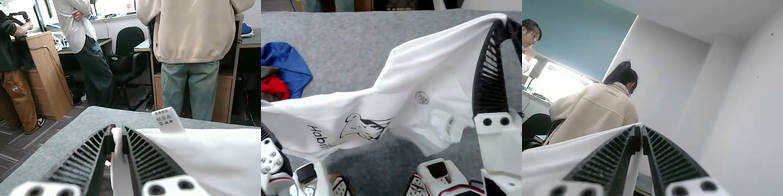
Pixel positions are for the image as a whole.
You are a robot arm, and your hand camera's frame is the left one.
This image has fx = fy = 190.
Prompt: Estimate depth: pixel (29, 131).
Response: 79.5 inches.

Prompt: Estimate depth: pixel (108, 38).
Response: 90.7 inches.

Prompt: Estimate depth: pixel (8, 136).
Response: 81.0 inches.

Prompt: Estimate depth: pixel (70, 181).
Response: 3.1 inches.

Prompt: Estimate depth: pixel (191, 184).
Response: 2.9 inches.

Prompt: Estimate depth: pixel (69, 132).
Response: 25.9 inches.

